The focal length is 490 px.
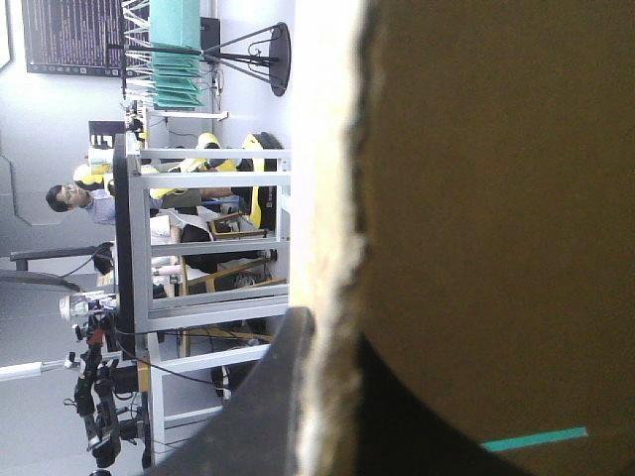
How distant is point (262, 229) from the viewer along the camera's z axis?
339.7 cm

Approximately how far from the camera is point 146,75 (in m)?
3.195

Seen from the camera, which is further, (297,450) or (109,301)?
(109,301)

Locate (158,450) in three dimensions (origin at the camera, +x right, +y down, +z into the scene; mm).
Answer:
(-630, 965, 2013)

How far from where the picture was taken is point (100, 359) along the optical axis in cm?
194.5

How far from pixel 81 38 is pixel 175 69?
2192mm

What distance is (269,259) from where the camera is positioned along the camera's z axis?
11.341ft

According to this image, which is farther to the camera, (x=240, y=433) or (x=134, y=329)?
(x=134, y=329)

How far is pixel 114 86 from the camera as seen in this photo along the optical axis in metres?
4.814

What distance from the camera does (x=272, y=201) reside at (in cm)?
327.6

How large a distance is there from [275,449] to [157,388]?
2075 mm

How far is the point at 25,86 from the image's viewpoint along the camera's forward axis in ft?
15.196

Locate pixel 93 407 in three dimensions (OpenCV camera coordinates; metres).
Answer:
(-0.845, 0.747, 1.908)

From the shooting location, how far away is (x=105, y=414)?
1986 mm

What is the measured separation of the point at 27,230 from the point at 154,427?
370.0 centimetres

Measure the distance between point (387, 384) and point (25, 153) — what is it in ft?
17.964

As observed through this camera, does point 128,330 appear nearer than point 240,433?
No

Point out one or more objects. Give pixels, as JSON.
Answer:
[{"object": "board", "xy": [496, 198]}]
